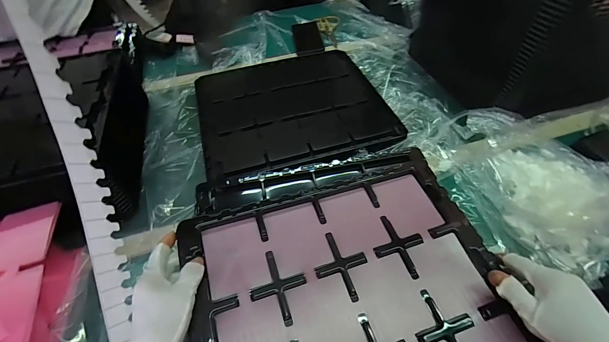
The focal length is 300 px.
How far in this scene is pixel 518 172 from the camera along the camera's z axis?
1.564 feet

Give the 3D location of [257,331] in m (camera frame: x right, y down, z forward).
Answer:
(-0.052, 0.177, 0.332)

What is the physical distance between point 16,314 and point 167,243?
0.159 m

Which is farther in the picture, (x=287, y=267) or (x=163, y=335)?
(x=287, y=267)

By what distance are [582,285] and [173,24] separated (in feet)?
4.014

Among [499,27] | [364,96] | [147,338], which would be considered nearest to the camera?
[147,338]

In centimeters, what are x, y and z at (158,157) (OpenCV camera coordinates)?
(-28.3, -2.5, 58.0)

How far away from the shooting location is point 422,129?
0.597m

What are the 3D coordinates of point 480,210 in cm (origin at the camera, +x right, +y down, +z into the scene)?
(27.7, 6.2, 47.2)

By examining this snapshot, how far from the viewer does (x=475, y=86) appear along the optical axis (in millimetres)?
857

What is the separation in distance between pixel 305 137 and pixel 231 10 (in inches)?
26.63

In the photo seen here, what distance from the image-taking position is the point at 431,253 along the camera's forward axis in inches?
15.42

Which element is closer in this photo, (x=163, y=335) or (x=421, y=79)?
(x=163, y=335)

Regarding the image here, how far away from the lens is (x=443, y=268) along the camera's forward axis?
380 mm

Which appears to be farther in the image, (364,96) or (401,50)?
(401,50)

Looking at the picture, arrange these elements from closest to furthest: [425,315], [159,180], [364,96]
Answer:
[425,315] < [159,180] < [364,96]

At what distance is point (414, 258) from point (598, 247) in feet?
0.831

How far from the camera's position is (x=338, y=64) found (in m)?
0.718

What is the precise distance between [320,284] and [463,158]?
35.3 cm

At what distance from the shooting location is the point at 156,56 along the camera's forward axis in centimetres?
82.4

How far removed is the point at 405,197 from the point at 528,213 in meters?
0.170

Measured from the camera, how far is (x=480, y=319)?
0.341 metres

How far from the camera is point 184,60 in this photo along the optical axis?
0.803 meters
